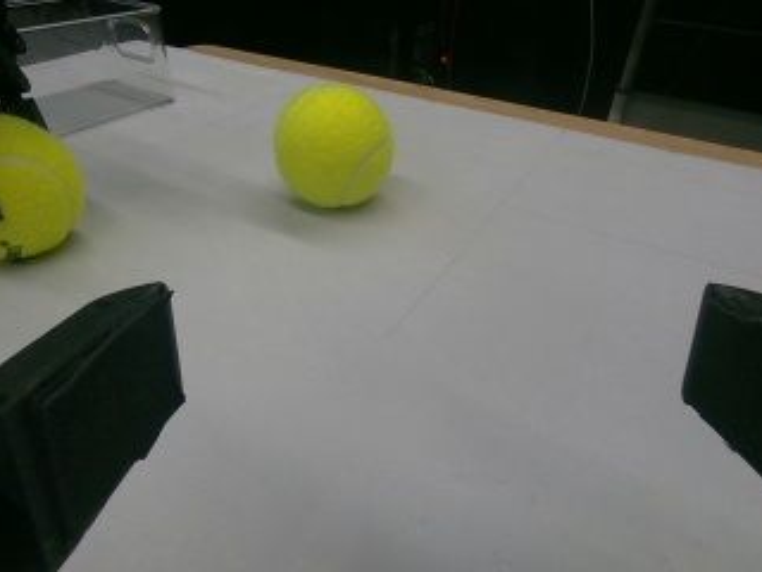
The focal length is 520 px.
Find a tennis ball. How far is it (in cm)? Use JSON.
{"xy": [334, 127], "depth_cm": 25.7}
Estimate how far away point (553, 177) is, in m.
0.340
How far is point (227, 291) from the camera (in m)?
0.235
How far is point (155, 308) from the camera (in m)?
0.080
